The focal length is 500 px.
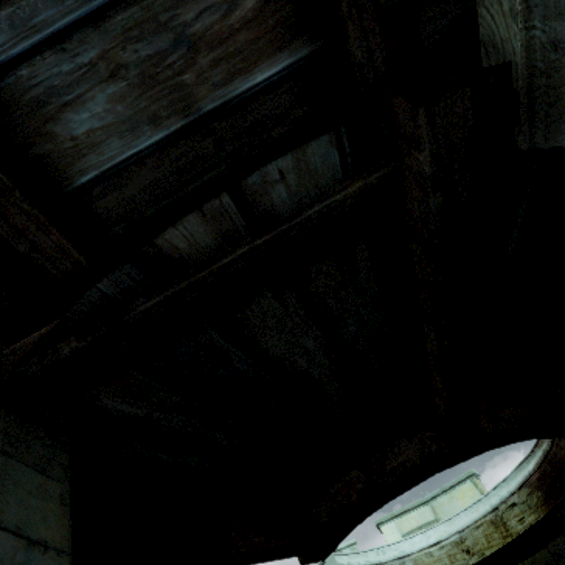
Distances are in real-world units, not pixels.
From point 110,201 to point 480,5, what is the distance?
1.93 m

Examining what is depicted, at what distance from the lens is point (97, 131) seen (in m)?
2.16

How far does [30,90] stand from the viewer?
2.00 metres

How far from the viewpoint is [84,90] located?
2.06 metres

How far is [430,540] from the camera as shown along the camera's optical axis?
6521 millimetres

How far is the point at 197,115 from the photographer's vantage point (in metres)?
2.26

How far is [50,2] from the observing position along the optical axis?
73.0 inches

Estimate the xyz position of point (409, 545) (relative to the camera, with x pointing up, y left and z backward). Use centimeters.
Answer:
(-363, -174, -660)

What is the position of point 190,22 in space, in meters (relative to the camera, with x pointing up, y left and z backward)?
(1.02, 0.36, -2.03)

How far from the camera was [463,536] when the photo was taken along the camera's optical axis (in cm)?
647

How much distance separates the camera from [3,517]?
1.99m

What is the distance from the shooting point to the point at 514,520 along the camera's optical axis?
6173mm

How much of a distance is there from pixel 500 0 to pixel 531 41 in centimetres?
22

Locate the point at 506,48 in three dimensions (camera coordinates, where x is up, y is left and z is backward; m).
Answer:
(1.06, -1.03, -2.30)
